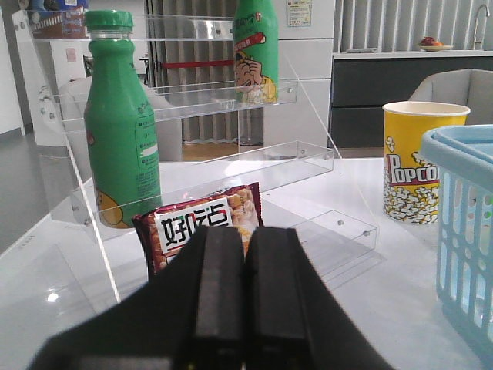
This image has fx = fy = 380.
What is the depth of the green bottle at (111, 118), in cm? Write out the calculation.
Actual span ~ 6.5 cm
Edge pixels: (84, 122), (154, 113)
Apparent span = sqrt((154 - 84)**2 + (122 - 113)**2) = 71 px
Distance from the camera = focal length * actual span / apparent span = 380 * 6.5 / 71 = 34.8 cm
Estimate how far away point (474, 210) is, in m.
0.329
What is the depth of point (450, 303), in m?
0.384
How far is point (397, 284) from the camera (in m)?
0.452
